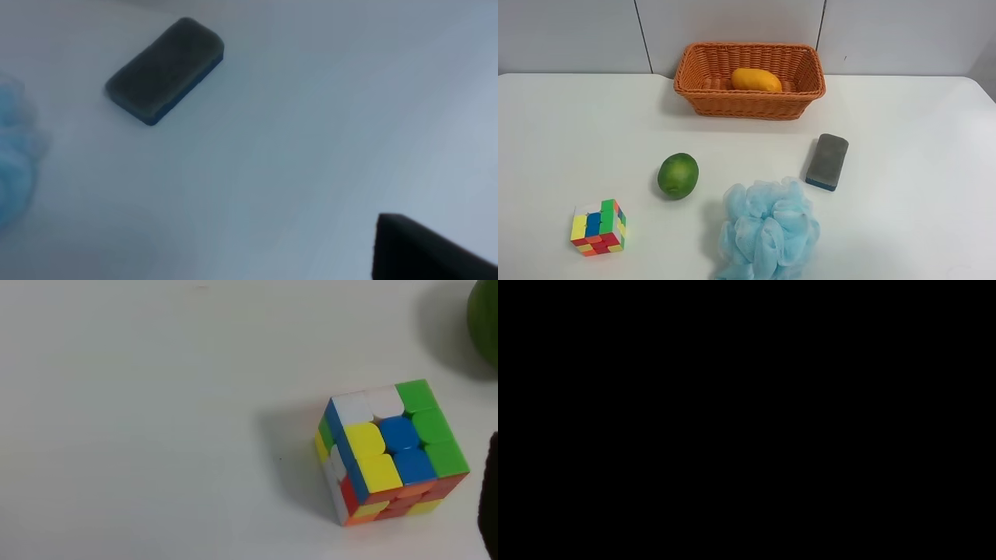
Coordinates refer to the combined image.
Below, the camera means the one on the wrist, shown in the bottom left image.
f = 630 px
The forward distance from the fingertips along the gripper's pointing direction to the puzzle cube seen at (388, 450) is 5.3 in.
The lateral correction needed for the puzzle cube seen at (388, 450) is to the right.
